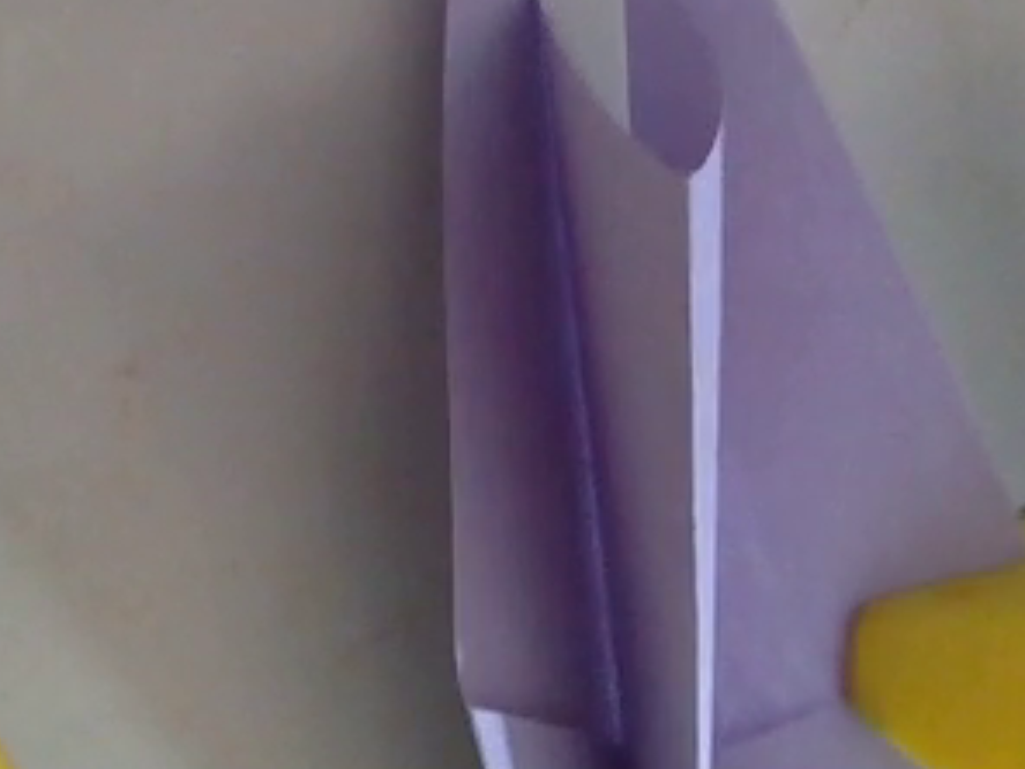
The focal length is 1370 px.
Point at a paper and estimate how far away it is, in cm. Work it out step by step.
Position in the image: (749, 452)
Edges: (456, 523), (1010, 504)
Span in the image = sqrt((1010 - 456)**2 + (523 - 504)**2) = 554 px
Actual span ~ 7.1 cm
Depth = focal length * actual span / span in the image = 1370 * 7.1 / 554 = 17.6 cm
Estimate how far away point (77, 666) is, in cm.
13.4
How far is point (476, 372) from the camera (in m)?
0.165
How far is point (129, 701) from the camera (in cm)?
13.8
